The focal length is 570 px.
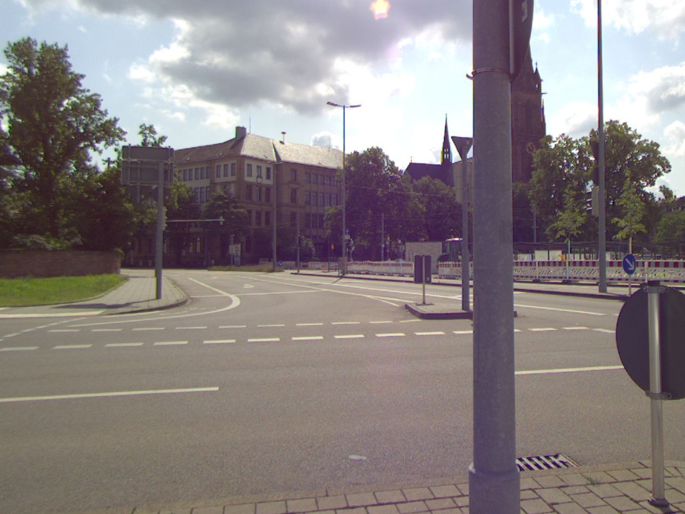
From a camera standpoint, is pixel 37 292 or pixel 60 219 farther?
pixel 60 219

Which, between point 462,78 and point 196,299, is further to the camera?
point 196,299

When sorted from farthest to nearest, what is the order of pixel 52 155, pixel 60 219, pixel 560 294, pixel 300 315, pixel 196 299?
pixel 52 155
pixel 60 219
pixel 196 299
pixel 560 294
pixel 300 315

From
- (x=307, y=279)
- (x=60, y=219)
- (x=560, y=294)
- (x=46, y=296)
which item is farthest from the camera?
(x=60, y=219)

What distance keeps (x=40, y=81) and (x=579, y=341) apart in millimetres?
63065

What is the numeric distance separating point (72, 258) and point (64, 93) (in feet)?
69.4

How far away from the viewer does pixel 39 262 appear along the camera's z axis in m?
48.3

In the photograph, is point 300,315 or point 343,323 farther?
point 300,315

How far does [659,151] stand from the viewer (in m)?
74.1

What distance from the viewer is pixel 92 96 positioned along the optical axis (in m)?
58.8

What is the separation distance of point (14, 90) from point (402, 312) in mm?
55835

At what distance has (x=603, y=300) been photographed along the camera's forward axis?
1412cm

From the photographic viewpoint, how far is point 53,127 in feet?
194

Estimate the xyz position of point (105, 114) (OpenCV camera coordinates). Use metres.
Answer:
(-23.86, -14.02, 60.70)

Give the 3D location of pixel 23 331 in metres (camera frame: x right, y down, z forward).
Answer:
(-5.23, 1.16, 10.19)

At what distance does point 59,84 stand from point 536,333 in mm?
62006

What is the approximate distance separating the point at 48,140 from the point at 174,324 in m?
57.5

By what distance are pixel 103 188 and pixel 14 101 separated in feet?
34.2

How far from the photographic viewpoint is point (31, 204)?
2439 inches

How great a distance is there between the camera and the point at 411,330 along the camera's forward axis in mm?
9869

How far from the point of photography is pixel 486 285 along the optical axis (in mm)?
2645

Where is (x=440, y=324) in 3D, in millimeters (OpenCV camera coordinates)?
(1787, 1166, 10239)

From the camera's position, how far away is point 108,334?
9.85 m
